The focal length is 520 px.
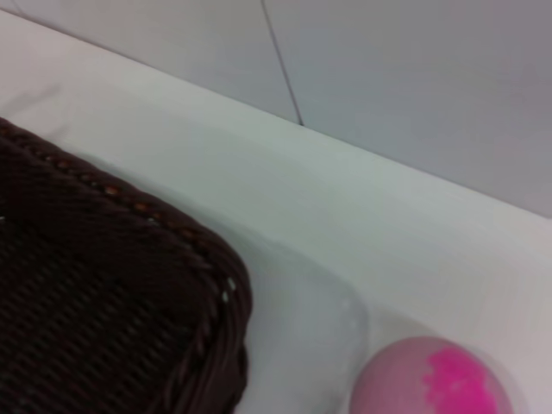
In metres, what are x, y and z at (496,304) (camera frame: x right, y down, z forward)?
(0.122, 0.055, 0.299)

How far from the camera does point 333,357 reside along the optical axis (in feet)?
1.00

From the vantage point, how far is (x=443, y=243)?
0.33 metres

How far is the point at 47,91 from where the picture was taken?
1.624 feet

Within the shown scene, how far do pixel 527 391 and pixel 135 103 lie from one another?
1.202 feet

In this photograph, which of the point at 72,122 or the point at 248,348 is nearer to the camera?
the point at 248,348

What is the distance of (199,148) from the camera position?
41.6 centimetres

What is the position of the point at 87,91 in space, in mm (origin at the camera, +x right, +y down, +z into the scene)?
(-178, -107, 483)

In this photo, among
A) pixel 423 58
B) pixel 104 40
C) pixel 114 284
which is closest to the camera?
pixel 423 58

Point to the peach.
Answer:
[435,379]

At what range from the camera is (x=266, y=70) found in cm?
35.6

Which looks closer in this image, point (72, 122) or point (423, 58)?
point (423, 58)

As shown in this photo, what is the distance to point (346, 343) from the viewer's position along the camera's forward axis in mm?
309

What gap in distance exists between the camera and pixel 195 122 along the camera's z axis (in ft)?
1.42

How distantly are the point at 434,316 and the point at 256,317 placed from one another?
4.28 inches

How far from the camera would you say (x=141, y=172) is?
41.4cm

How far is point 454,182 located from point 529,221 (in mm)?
51

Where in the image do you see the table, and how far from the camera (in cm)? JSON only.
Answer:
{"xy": [345, 216], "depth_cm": 35.6}

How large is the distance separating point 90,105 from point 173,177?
12.9cm
